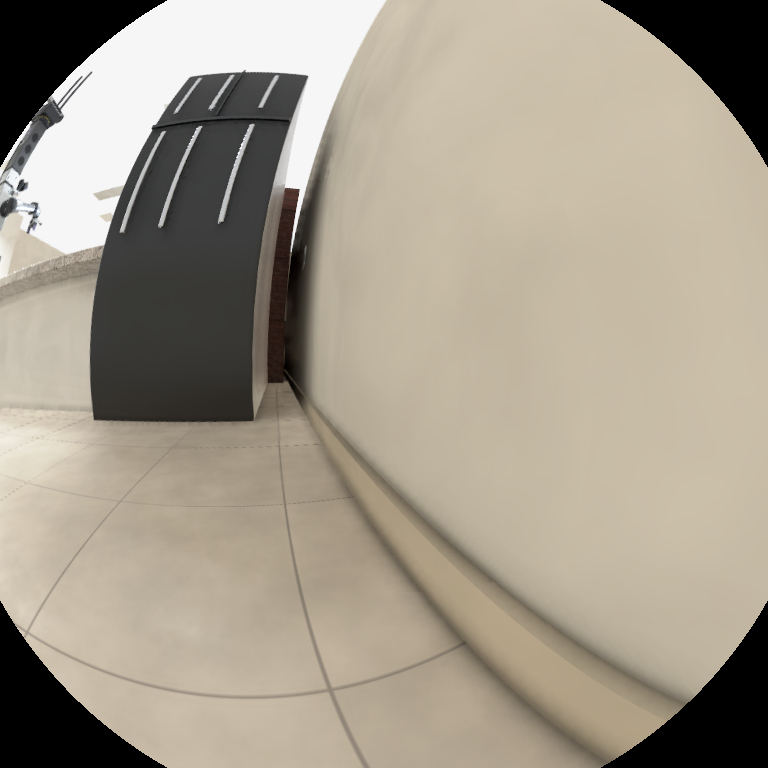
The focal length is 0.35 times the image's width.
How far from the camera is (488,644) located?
0.15 meters

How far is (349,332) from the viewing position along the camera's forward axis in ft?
1.97

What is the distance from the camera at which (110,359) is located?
2.584ft

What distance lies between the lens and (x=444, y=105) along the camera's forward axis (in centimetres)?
21.2

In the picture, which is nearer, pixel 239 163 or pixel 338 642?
pixel 338 642

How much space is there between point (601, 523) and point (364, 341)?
46.2 centimetres

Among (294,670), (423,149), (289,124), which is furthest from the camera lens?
(289,124)

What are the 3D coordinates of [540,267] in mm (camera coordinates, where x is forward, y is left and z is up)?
(154, -112, 83)

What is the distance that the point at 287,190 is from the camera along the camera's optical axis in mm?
2785

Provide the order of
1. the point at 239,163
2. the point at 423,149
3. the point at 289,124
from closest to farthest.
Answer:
the point at 423,149, the point at 239,163, the point at 289,124

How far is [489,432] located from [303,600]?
0.949 feet

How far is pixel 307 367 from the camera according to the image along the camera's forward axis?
53.77 inches

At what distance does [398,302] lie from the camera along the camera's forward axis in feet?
1.20

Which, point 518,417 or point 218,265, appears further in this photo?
point 218,265

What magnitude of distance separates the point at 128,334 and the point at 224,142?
3.817ft

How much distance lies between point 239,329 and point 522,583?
1.25 metres

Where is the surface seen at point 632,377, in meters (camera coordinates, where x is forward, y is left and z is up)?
(0.100, -0.136, 0.004)

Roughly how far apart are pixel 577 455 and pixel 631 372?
2.45 inches

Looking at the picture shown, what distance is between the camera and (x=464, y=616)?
0.608 ft

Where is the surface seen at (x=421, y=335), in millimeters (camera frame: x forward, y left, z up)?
(312, -45, 58)

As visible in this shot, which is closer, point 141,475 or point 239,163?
point 141,475

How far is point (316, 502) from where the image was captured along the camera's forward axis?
1.596 feet

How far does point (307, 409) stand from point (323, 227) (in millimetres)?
856
